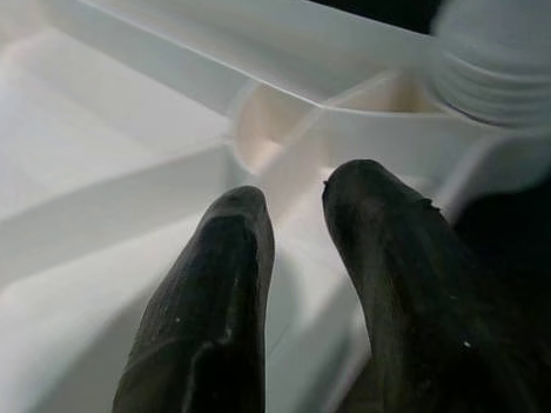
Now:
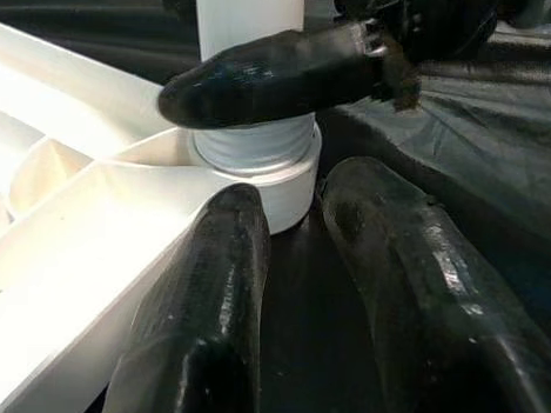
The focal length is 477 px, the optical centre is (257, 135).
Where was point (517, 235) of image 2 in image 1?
out of view
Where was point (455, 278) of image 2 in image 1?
on the gripper
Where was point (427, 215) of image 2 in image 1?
on the gripper
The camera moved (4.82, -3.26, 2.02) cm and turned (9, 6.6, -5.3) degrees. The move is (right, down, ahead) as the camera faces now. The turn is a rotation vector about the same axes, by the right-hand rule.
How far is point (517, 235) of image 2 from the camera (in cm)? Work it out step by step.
Match in image 1: out of view, so can't triangulate
Depth by eye ≈ 17.3 cm
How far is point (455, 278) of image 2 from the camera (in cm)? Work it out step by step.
Match in image 1: it moves with the camera, so can't triangulate
Depth by eye ≈ 6.0 cm
